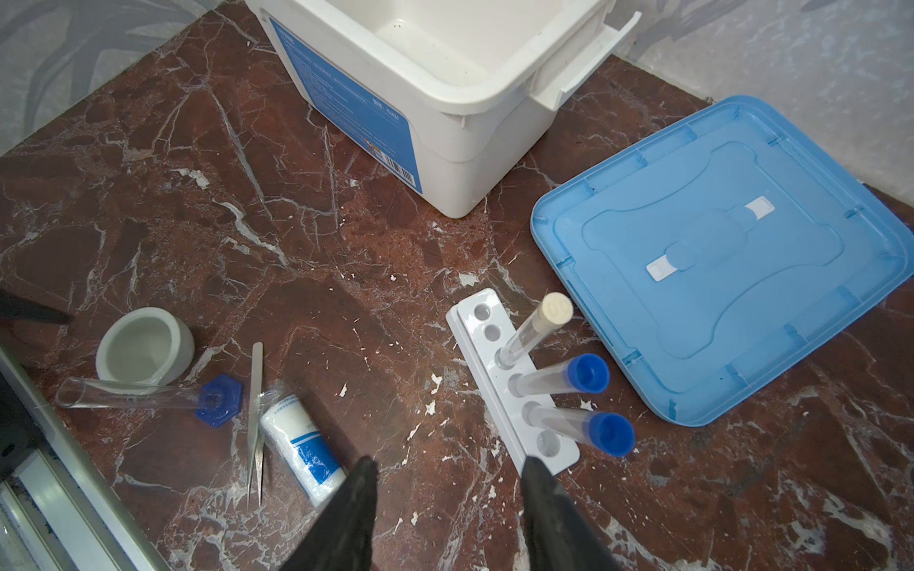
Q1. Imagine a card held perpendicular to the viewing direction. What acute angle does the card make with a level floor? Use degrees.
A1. 20 deg.

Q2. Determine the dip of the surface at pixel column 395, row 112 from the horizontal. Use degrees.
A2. 84 deg.

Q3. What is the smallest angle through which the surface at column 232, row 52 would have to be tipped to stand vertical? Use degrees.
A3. 90 deg.

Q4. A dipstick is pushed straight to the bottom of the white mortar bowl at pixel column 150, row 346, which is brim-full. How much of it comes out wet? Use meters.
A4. 0.025 meters.

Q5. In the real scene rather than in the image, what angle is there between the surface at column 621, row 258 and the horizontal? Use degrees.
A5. 1 deg.

